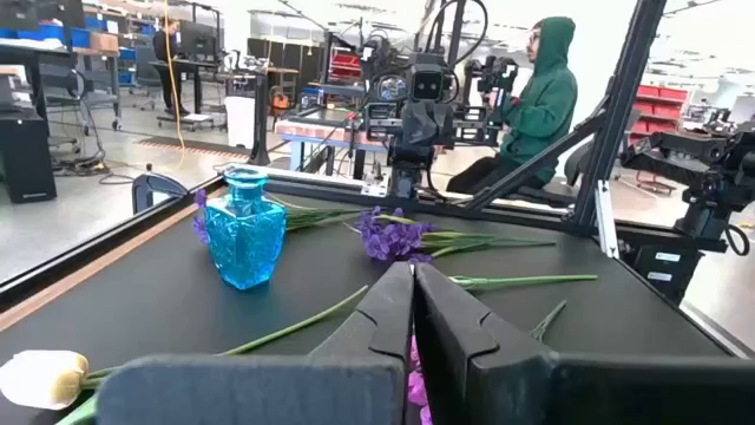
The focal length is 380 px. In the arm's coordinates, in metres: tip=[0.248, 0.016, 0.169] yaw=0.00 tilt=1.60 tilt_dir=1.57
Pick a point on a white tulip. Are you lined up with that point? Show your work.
White tulip: at (44, 378)
Where the gripper would land if it went straight down: below the picture
Gap right in the picture ≈ -0.233 m
Gap up in the picture ≈ 0.120 m
Picture right, in the arm's axes = (cos(yaw), sin(yaw)) = (cos(0.00), sin(0.00)) = (1.000, 0.000)
Picture up, in the arm's axes = (-sin(yaw), cos(yaw)) = (0.000, 1.000)
Move = gap right × picture right + gap up × picture up = -0.233 × (1.000, 0.000) + 0.120 × (0.000, 1.000) = (-0.233, 0.120) m
Target = tip + move = (0.248, 0.016) + (-0.233, 0.120) = (0.015, 0.136) m
Length of the move = √((-0.233)² + 0.120²) = 0.262 m
Lined up (within 0.02 m)? 0.262 ≥ 0.02, so no
